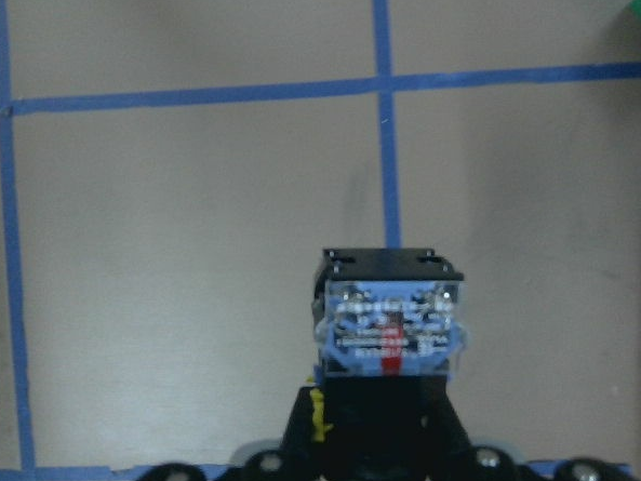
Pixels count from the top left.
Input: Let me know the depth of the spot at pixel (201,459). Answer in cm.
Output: 31.7 cm
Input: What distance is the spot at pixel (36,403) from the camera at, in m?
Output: 0.324 m
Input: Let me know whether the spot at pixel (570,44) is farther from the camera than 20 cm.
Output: yes
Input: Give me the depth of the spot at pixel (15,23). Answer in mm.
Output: 320 mm
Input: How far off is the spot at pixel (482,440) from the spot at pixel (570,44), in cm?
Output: 24.4 cm
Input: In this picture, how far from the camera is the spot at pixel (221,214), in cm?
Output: 31.3 cm
